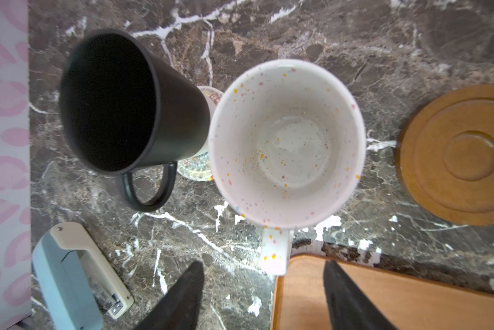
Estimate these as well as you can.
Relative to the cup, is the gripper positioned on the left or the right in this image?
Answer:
left
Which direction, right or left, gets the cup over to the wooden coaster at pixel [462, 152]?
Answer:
right
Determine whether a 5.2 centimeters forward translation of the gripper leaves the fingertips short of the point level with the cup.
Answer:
Yes.
